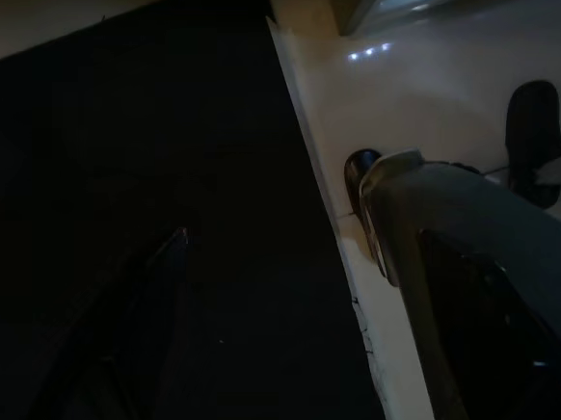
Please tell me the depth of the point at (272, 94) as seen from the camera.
22.9 in
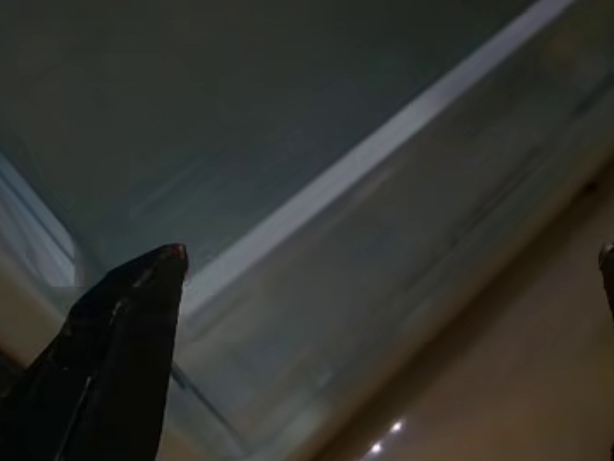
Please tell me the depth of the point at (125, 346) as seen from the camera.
3.4 in
